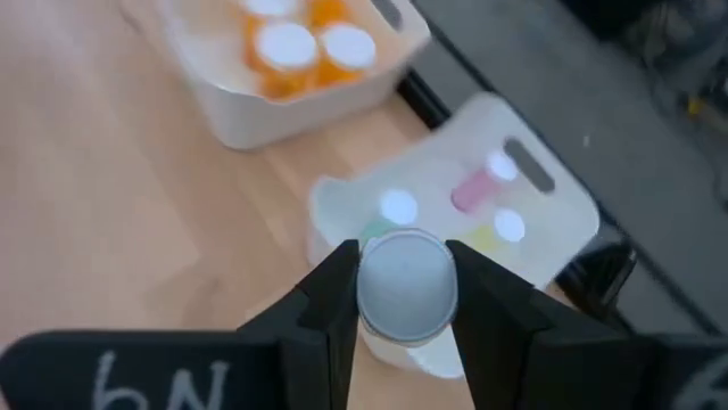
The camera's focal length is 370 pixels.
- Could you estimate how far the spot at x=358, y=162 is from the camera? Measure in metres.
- ~0.350 meters
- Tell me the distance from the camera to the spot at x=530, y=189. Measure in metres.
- ~0.316 meters
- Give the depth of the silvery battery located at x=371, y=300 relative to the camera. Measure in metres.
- no silvery battery visible
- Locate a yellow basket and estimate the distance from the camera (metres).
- no yellow basket in view
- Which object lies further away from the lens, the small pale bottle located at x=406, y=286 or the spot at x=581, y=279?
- the spot at x=581, y=279
